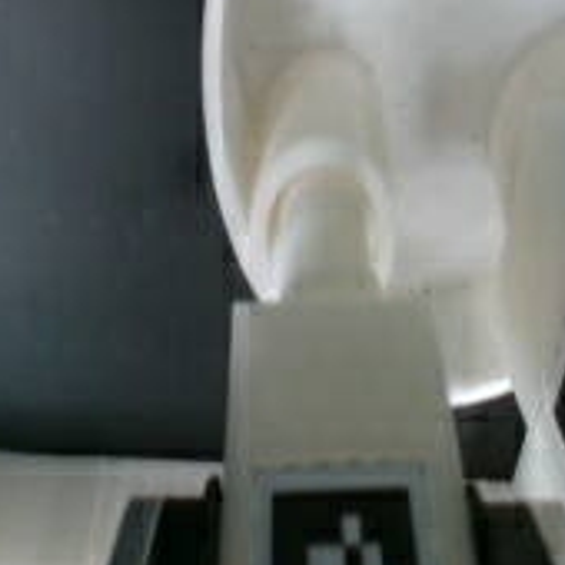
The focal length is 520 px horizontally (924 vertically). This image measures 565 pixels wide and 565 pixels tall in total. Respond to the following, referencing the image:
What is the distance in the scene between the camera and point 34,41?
13.4cm

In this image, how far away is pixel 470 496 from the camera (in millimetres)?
76

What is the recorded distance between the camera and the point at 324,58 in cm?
11.8

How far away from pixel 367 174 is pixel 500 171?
0.143 feet

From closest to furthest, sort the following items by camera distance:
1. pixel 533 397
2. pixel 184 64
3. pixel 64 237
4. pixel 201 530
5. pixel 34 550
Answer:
pixel 201 530
pixel 533 397
pixel 184 64
pixel 64 237
pixel 34 550

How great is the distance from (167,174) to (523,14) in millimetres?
94

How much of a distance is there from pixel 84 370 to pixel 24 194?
0.043 m

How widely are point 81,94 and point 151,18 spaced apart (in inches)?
0.95

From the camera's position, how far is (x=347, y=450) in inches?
2.93

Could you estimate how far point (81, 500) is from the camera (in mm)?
192

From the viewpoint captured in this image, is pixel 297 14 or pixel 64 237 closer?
pixel 297 14

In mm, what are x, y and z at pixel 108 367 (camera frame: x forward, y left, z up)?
(181, 59, -16)

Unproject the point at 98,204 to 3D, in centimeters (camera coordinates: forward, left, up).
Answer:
(15.4, 5.3, 1.3)

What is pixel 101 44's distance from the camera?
5.25 inches

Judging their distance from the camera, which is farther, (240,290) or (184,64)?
(240,290)

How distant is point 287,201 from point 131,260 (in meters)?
0.069

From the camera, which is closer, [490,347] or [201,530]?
[201,530]

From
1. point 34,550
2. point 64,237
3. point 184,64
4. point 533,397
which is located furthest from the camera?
point 34,550

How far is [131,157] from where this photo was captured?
0.481 ft

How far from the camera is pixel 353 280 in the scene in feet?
0.283

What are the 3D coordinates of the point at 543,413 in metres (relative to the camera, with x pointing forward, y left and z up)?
(0.105, -0.053, -0.015)

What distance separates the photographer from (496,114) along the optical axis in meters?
0.124

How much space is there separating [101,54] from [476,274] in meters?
0.105
